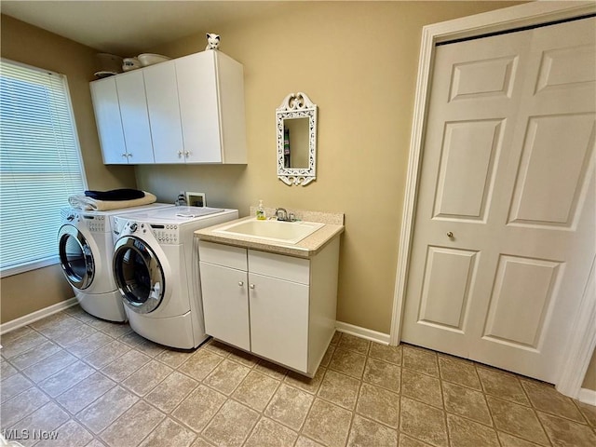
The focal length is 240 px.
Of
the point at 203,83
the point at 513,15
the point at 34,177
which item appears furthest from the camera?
the point at 34,177

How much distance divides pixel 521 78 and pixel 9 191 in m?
3.55

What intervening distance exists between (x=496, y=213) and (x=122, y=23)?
2981 mm

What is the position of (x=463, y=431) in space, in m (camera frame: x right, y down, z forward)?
(0.83, 1.05, 1.20)

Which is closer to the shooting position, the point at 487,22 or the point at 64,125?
the point at 487,22

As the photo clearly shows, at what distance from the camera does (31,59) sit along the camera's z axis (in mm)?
1904

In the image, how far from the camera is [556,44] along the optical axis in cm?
117

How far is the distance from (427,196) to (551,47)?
89 centimetres

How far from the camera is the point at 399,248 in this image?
5.34 feet

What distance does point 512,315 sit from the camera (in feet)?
4.85

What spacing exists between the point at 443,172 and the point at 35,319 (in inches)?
134

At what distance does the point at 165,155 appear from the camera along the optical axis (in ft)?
6.55

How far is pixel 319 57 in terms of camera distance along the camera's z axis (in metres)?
1.60

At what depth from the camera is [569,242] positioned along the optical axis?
1.29 metres

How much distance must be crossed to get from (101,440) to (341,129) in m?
2.16

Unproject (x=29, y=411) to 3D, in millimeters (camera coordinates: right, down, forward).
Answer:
(-1451, 1013, 1283)

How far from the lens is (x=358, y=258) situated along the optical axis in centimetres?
178

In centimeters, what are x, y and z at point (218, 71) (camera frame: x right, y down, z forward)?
(-55, -106, 165)

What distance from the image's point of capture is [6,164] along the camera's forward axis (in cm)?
186

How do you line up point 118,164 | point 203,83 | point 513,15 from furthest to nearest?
point 118,164
point 203,83
point 513,15

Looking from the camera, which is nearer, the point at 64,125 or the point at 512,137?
the point at 512,137

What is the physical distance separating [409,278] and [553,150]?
1.06 m

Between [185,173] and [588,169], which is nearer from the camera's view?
[588,169]
